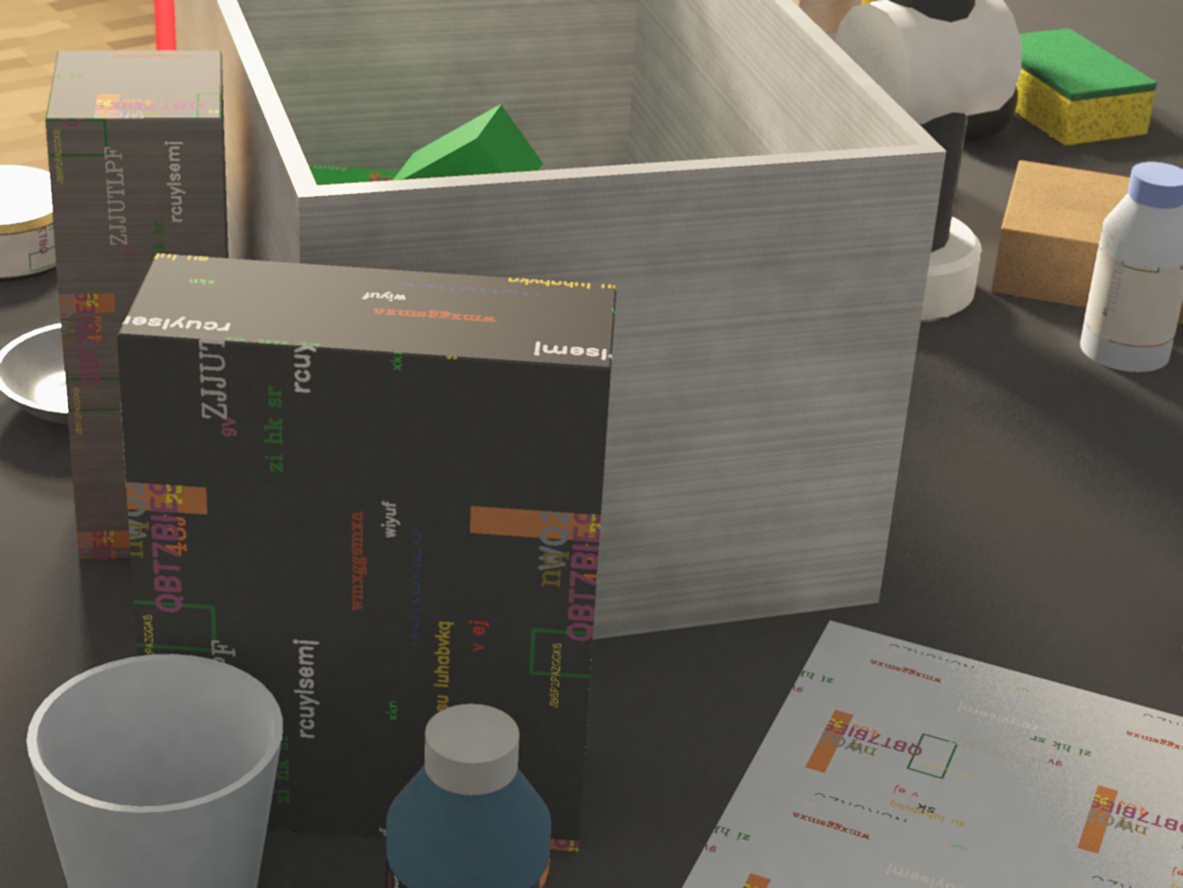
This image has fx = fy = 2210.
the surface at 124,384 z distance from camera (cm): 74.4
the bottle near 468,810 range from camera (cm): 70.4
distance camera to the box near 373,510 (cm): 76.6
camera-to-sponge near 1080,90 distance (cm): 144.4
